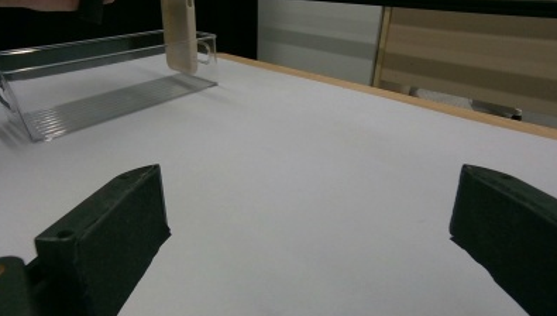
### What distance separates the surface at column 378, row 79 from the camera?
Around 1.514 m.

### So how far is the surface at column 526, row 179 from the surface at column 229, row 4?
Around 1.374 m.

### How much distance separates the camera from the surface at column 526, row 179?
Around 0.263 m.

### Taking 0.6 m as the threshold, is the surface at column 539, row 167 beyond it from the camera?
No.

### By what amount is the surface at column 449, row 47 deeper than the surface at column 525, row 23?
Around 0.188 m.

### What depth does the camera see the surface at column 556, row 294 at?
Around 0.066 m.

### From where this photo was taken, how far away is the surface at column 229, row 4?
Around 1.360 m.

